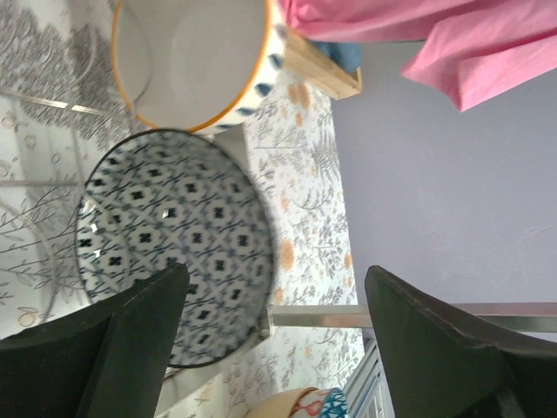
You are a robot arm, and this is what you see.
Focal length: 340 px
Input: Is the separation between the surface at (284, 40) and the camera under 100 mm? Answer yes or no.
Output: no
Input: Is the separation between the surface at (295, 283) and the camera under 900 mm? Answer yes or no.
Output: yes
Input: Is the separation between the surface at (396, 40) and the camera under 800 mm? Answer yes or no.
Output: yes
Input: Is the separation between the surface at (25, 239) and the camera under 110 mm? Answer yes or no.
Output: no
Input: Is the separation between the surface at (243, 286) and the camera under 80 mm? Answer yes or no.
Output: no
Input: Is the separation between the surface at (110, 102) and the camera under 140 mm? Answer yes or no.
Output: no
